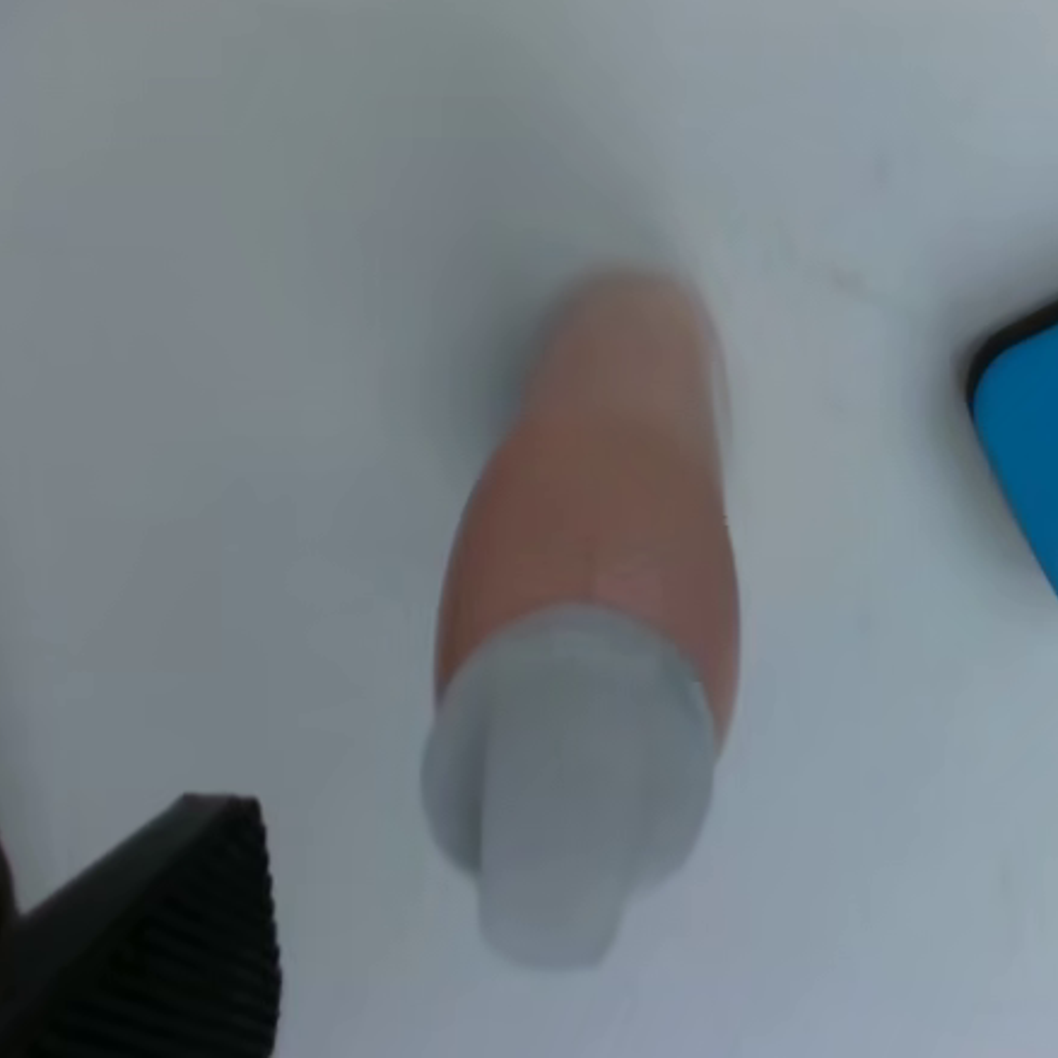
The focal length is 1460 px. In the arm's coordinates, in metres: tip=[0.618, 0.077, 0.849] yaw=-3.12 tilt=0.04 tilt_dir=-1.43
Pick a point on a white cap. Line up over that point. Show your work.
White cap: pixel (567, 782)
Spot straight below the gripper: (731, 721)
Error right in the picture ≈ -0.015 m
Error up in the picture ≈ -0.001 m
Picture right, in the arm's axes = (cos(yaw), sin(yaw)) = (cos(-3.12), sin(-3.12)) = (-1.000, -0.022)
Picture up, in the arm's axes = (-sin(yaw), cos(yaw)) = (0.022, -1.000)
Move = error right × picture right + error up × picture up = -0.015 × (-1.000, -0.022) + (-0.001) × (0.022, -1.000) = (0.015, 0.001) m
Goal = tip + move = (0.618, 0.077) + (0.015, 0.001) = (0.633, 0.078) m
Distance to move = √(0.015² + 0.001²) = 0.015 m
Lined up before the move (within 0.02 m)? 0.015 < 0.02, so yes
